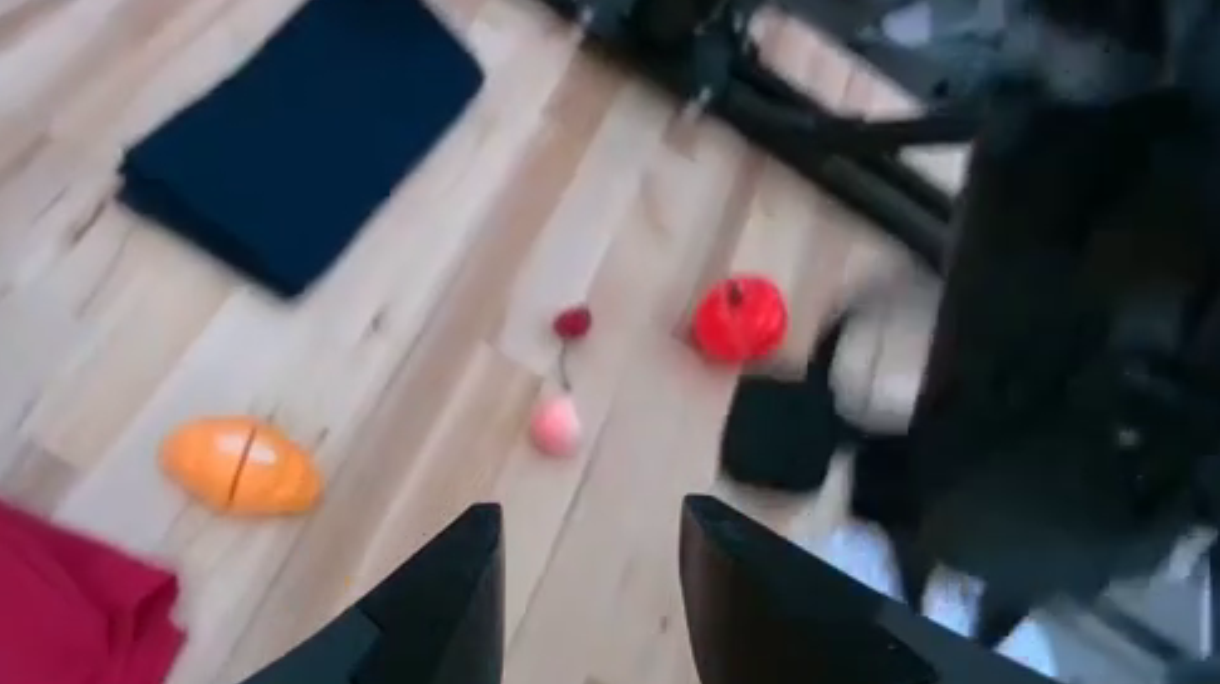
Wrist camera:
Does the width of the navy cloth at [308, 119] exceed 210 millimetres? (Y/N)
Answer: N
